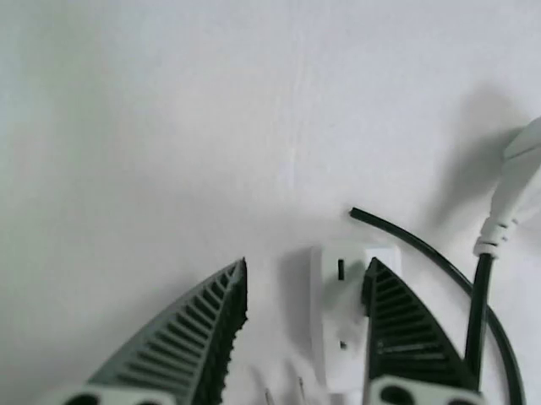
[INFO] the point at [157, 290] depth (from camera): 5.9 inches.
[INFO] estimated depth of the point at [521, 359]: 5.6 inches.
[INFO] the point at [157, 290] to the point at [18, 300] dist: 2.2 inches.
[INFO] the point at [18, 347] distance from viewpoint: 6.0 inches.
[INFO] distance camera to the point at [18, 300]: 6.0 inches.
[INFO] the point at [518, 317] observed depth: 5.6 inches.
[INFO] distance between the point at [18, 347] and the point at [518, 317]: 7.6 inches.
